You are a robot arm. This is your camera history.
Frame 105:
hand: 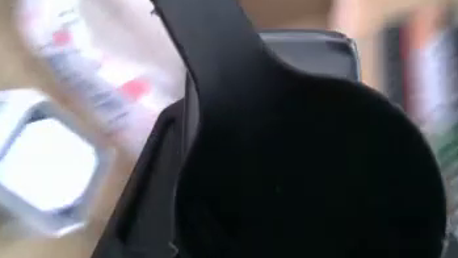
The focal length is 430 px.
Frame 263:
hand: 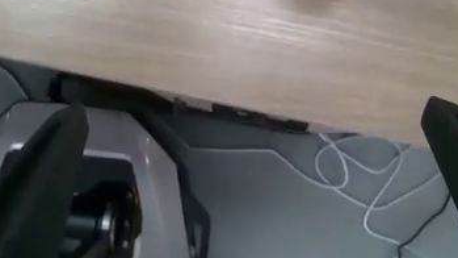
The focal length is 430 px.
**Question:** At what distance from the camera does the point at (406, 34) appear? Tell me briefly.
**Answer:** I'd say 37.0 cm.

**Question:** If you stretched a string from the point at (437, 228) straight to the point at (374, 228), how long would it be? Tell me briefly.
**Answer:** Straight line: 16.3 cm.

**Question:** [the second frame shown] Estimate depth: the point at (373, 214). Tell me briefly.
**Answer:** Around 111.8 cm.

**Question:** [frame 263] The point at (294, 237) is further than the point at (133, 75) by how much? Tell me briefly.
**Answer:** Looks like 75.3 cm.

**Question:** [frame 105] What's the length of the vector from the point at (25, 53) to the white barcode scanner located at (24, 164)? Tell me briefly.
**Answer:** The distance is about 13.9 cm.

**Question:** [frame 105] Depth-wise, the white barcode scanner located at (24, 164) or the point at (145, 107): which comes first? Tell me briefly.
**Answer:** Closer: the white barcode scanner located at (24, 164)

